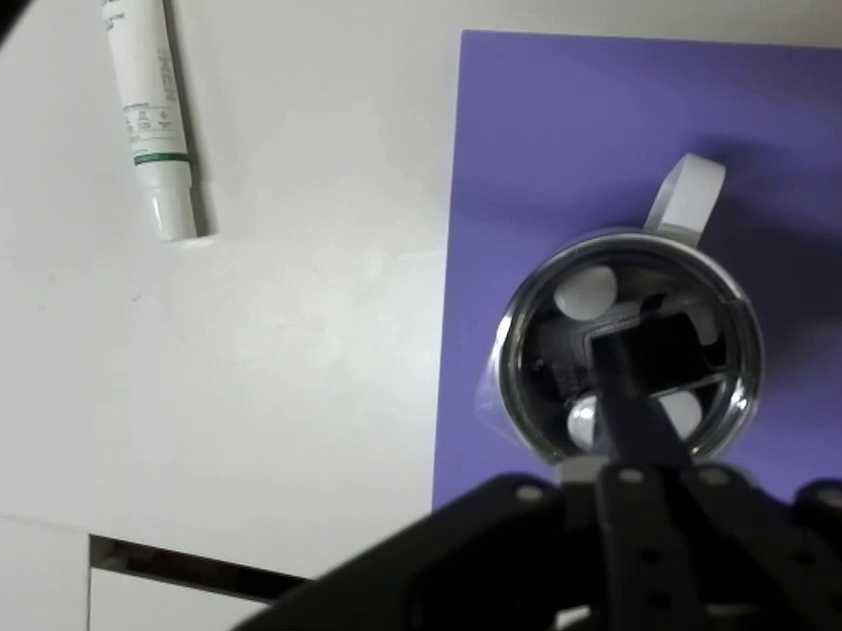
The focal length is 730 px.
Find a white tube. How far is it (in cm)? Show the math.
Position in the image: (129, 41)
Edges: (126, 122), (180, 113)
Size in the image = √((180 - 126)² + (122 - 113)²) = 55 px
Actual size ≈ 2.3 cm
Depth = focal length · actual size / size in the image = 730 · 2.3 / 55 = 30.5 cm
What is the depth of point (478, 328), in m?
0.341
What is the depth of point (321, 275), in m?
0.347
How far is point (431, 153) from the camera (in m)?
0.329
